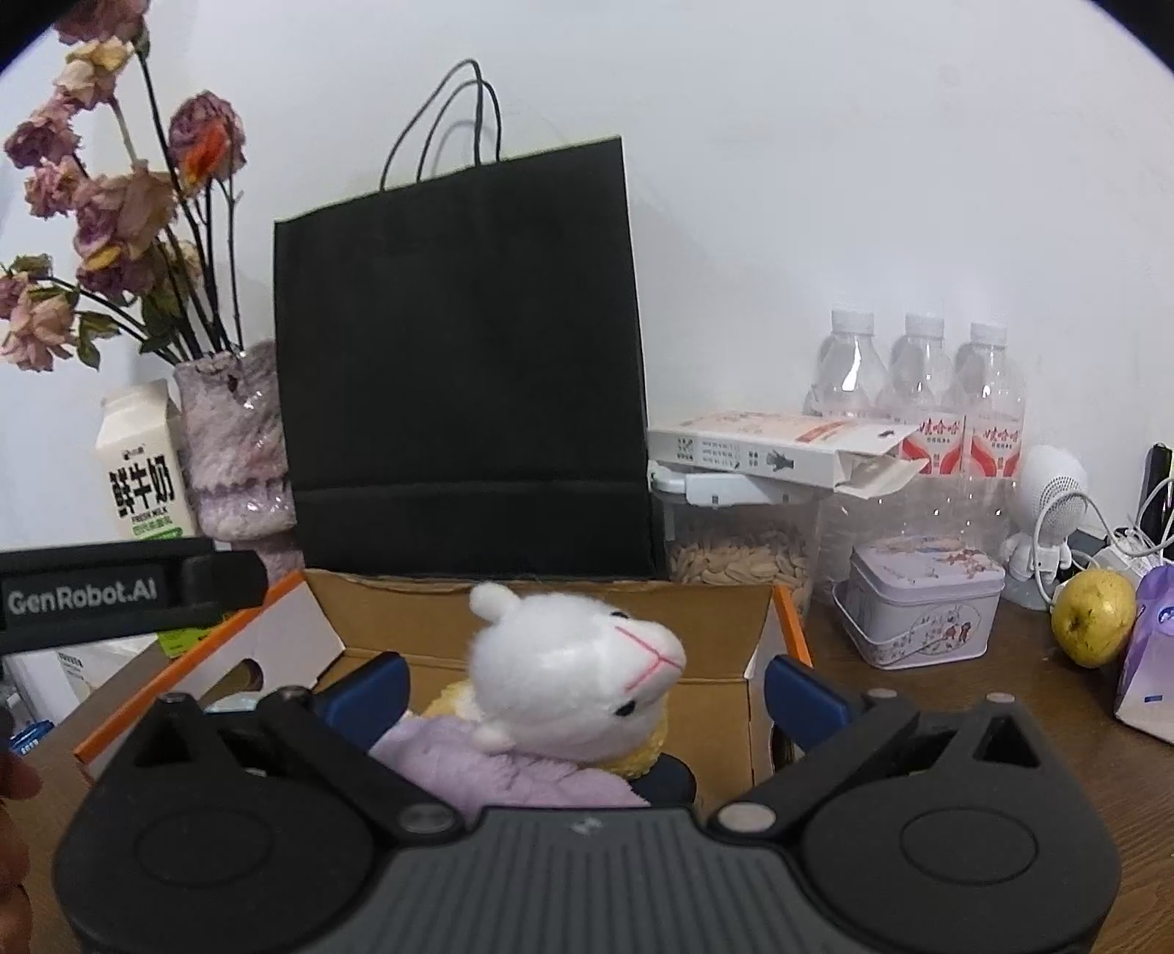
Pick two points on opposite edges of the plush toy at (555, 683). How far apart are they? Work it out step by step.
True size ≈ 4.9 cm
Edge pixels: (537, 755), (579, 595)
Size in the image = √((579 − 537)² + (755 − 595)²) = 165 px
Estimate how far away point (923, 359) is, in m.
0.35
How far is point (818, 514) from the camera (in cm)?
32.2
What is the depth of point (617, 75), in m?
0.32
